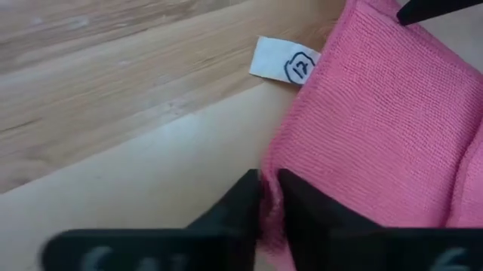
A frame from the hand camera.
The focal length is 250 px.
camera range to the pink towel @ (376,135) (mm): 113
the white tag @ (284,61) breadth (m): 0.028
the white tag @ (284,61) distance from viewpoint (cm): 11.1
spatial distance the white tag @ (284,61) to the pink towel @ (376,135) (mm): 55
